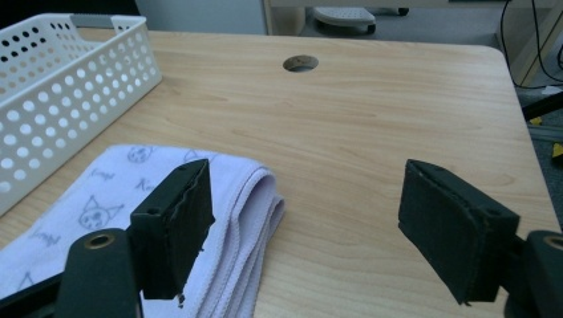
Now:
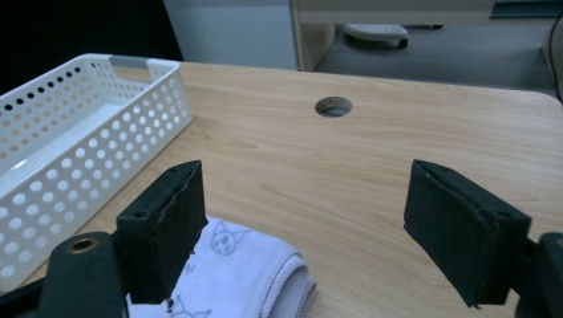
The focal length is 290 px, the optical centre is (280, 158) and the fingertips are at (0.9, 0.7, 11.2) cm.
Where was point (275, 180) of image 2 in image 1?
[245, 126]
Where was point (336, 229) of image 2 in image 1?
[303, 161]
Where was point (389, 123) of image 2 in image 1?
[353, 75]
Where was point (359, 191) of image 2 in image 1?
[324, 130]
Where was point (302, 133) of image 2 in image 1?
[270, 86]
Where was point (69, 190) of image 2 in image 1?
[32, 136]
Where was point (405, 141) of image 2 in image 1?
[368, 88]
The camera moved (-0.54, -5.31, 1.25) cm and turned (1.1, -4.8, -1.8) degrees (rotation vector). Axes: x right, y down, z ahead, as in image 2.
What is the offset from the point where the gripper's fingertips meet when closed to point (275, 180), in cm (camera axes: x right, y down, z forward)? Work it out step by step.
Same point in image 1: (245, 126)
Lens distortion: small
Corrected for the turn = (245, 126) rotated by (-1.1, 4.8, 1.8) degrees = (270, 131)
Disparity in y = 131 − 180 = -49 px
Pixels from centre = 131 − 158 = -27 px
Depth = (focal length × move down − pixels from centre × move ahead) / disparity = (290 × (-5.31) − (-27) × 1.25) / (-49) = (-1539.9 − (-33.75)) / (-49) = -1506.15 / (-49) = 30.7 cm
Right of the camera = (x − centre x) × depth / focal length = (275 − 280) × 30.7 / 290 = -0.5 cm
Down from the camera = (y − centre y) × depth / focal length = (180 − 158) × 30.7 / 290 = 2.3 cm
Offset = (right, down, depth) − fingertips = (-0.5, 2.3, 30.7) − (0.9, 0.7, 11.2) = (-1.4, 1.6, 19.5) cm
Between the fingers? no
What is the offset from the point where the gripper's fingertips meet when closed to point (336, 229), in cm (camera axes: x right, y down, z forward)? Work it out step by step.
Same point in image 1: (303, 161)
Lens distortion: small
Corrected for the turn = (303, 161) rotated by (-1.1, 4.8, 1.8) degrees = (327, 168)
Disparity in y = 168 − 229 = -61 px
Pixels from centre = 168 − 158 = 10 px
Depth = (focal length × move down − pixels from centre × move ahead) / disparity = (290 × (-5.31) − 10 × 1.25) / (-61) = (-1539.9 − 12.5) / (-61) = -1552.4 / (-61) = 25.4 cm
Right of the camera = (x − centre x) × depth / focal length = (336 − 280) × 25.4 / 290 = 4.9 cm
Down from the camera = (y − centre y) × depth / focal length = (229 − 158) × 25.4 / 290 = 6.2 cm
Offset = (right, down, depth) − fingertips = (4.9, 6.2, 25.4) − (0.9, 0.7, 11.2) = (4.0, 5.5, 14.2) cm
Between the fingers? no
